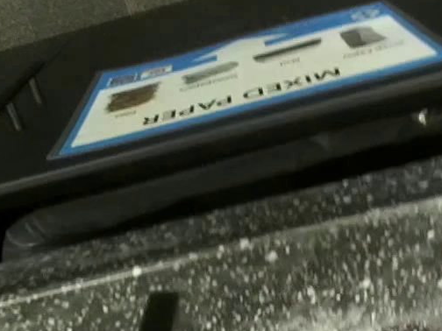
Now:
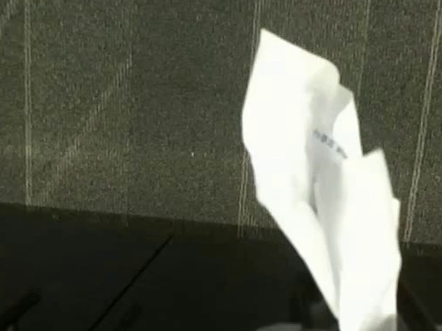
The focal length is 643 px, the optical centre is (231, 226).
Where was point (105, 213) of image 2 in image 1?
[19, 46]
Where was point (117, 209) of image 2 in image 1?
[27, 39]
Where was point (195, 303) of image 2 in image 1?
[95, 61]
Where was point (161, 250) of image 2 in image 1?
[68, 48]
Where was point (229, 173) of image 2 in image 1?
out of view
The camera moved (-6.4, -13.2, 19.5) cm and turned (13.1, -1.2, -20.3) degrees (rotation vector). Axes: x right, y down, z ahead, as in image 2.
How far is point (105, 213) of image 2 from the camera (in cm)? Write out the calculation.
Same point in image 1: (19, 46)
Lens distortion: small
Corrected for the turn = (19, 46) rotated by (-13.1, 1.2, 20.3) degrees = (90, 139)
Parallax in y = 139 - 213 = -74 px
Pixels from centre = 139 - 226 = -87 px
Depth = (focal length × move down - pixels from centre × move ahead) / parallax = (643 × (-13.2) - (-87) × 19.5) / (-74) = (-8487.6 - (-1696.5)) / (-74) = -6791.1 / (-74) = 91.8 cm
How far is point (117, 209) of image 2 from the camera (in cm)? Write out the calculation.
Same point in image 1: (27, 39)
Lens distortion: small
Corrected for the turn = (27, 39) rotated by (-13.1, 1.2, 20.3) degrees = (99, 136)
Parallax in y = 136 - 209 = -73 px
Pixels from centre = 136 - 226 = -90 px
Depth = (focal length × move down - pixels from centre × move ahead) / parallax = (643 × (-13.2) - (-90) × 19.5) / (-73) = (-8487.6 - (-1755)) / (-73) = -6732.6 / (-73) = 92.2 cm
